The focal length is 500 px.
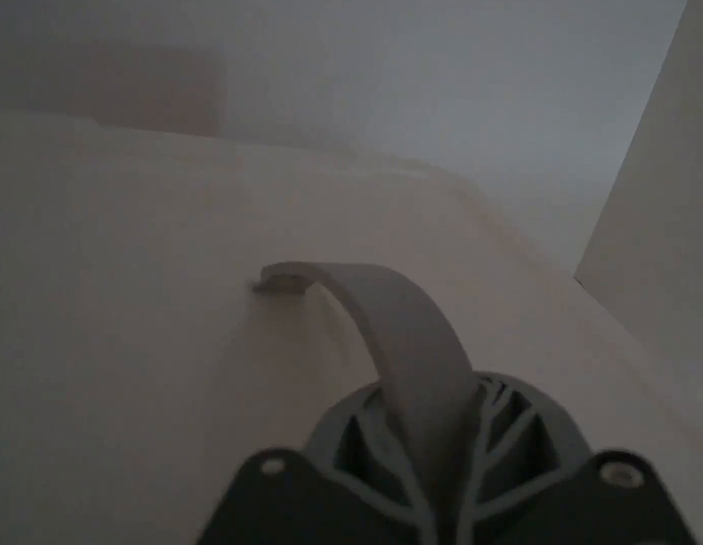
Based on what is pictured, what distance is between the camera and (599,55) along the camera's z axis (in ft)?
1.524

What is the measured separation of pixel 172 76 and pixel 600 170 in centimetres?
48.3

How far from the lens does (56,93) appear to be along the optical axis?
0.377 m

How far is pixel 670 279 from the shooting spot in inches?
20.33

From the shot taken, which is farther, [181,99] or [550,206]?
[550,206]

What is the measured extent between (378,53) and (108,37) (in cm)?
21.2

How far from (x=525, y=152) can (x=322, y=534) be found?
519 mm

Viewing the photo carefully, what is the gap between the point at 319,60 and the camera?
0.409 m

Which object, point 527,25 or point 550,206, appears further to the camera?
point 550,206

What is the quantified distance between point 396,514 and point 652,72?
0.597 metres

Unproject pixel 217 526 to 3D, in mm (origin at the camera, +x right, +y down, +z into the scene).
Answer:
(-20, 36, 72)

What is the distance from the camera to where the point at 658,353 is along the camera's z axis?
54.4 cm

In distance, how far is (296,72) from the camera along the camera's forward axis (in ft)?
1.352

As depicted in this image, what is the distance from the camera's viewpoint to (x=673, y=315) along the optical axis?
517 millimetres

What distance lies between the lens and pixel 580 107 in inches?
19.64

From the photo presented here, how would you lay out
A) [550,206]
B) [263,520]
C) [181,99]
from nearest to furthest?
[263,520]
[181,99]
[550,206]

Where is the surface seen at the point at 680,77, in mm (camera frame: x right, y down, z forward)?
(362, -217, 466)

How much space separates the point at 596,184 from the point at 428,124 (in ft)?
0.860

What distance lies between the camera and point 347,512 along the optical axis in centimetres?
7.2

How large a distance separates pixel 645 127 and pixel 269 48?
0.439 metres

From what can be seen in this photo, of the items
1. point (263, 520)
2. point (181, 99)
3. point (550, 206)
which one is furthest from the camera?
point (550, 206)

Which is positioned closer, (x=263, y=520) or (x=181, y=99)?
(x=263, y=520)

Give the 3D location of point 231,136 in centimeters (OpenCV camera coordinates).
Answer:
(-10.6, -11.6, 43.4)
